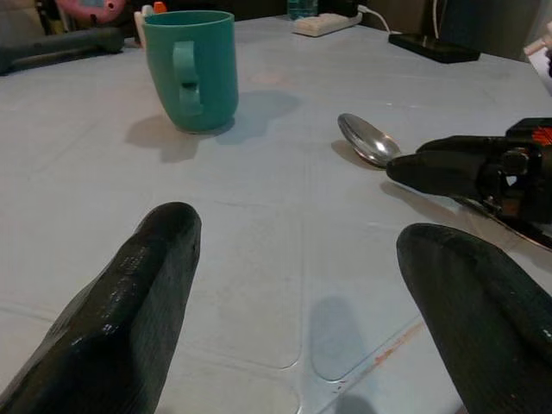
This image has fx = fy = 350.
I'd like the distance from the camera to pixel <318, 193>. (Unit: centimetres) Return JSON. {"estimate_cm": 25.5}
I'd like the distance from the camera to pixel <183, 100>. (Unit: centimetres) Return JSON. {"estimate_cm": 28.0}
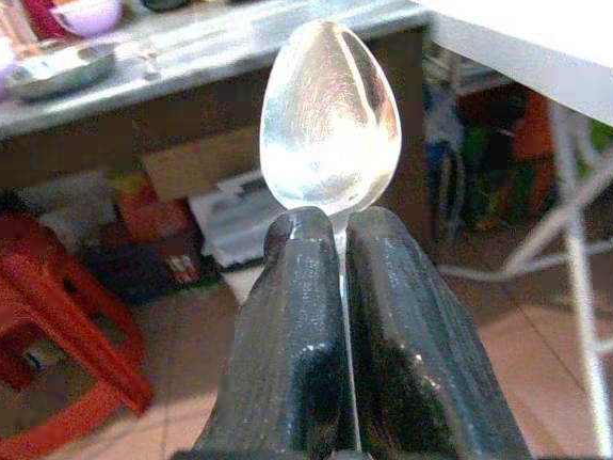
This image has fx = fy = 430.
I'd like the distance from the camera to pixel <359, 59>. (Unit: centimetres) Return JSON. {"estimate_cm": 11.8}
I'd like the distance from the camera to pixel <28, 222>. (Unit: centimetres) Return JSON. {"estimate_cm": 85.6}
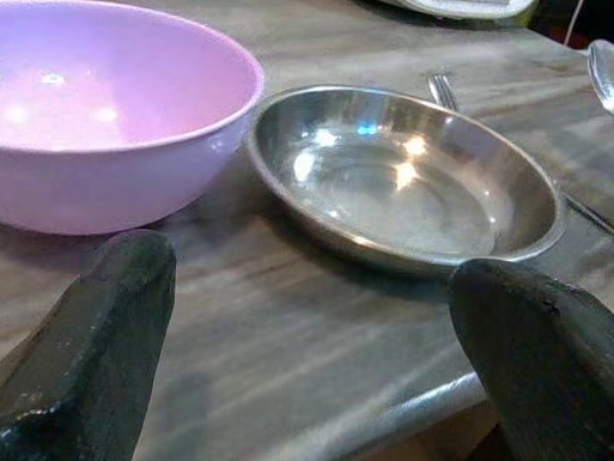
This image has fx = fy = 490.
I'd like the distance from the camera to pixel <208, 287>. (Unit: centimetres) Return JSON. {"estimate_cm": 18.7}
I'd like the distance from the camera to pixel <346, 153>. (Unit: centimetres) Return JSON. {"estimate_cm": 27.1}
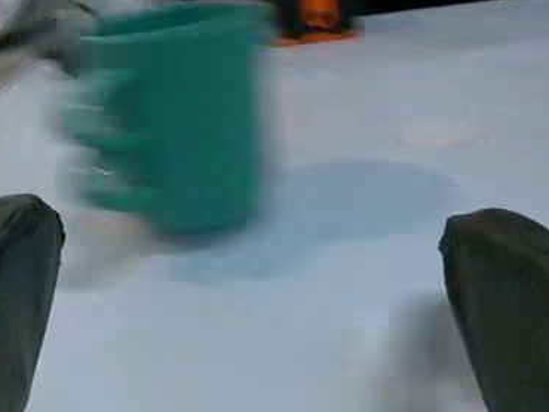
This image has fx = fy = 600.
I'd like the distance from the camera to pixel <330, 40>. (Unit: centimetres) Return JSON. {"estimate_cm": 59.9}
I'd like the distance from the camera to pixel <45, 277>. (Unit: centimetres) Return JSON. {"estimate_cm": 9.0}
